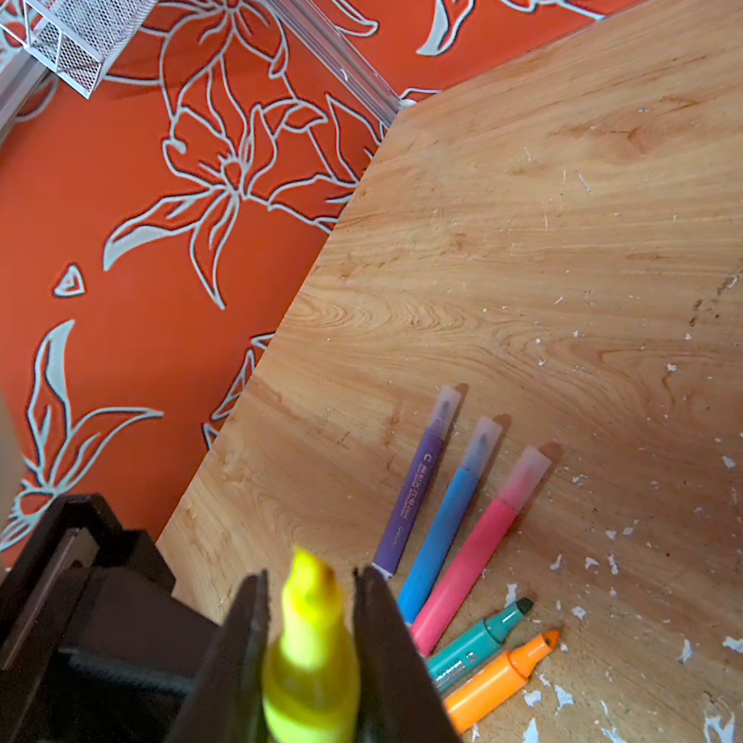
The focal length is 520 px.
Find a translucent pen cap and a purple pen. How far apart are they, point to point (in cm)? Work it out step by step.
Translucent pen cap: at (531, 469), depth ≈ 30.2 cm
Purple pen: at (429, 453), depth ≈ 36.9 cm
Gap in the image plane ≈ 4.6 cm
Depth gap = 36.9 - 30.2 = 6.7 cm
Distance = √(gap in the image plane² + depth gap²) = √(4.6² + 6.7²) = 8.1 cm
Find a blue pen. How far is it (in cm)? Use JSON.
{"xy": [485, 437], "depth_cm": 34.0}
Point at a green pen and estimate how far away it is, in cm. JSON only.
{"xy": [469, 651], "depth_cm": 27.2}
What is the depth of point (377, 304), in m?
0.553
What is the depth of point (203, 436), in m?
0.742
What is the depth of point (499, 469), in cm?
33.0
